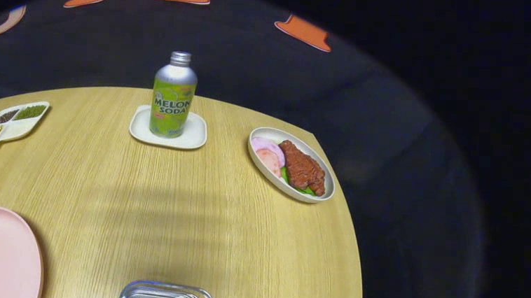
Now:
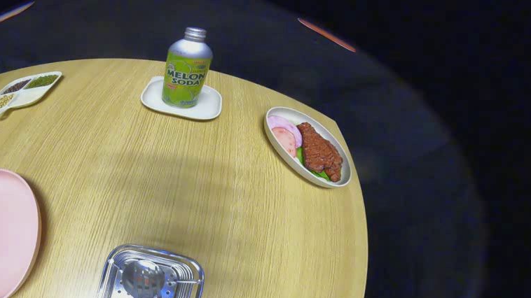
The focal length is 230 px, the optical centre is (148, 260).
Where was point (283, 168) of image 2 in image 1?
[270, 190]
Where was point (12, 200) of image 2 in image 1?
[11, 239]
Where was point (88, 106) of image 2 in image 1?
[78, 140]
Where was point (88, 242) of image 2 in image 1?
[92, 278]
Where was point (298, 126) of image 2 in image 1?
[280, 145]
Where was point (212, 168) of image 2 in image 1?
[204, 197]
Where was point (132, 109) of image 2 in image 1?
[121, 141]
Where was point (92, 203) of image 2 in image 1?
[92, 240]
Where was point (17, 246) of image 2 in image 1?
[19, 285]
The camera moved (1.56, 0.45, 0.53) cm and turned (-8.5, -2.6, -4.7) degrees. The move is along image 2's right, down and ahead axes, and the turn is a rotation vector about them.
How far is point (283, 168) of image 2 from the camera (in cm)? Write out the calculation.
In image 1: (270, 190)
Lens distortion: too large to triangulate
Depth by eye ≈ 28.2 cm
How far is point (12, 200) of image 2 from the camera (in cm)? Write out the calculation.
In image 1: (11, 239)
Lens distortion: too large to triangulate
Depth by eye ≈ 25.4 cm
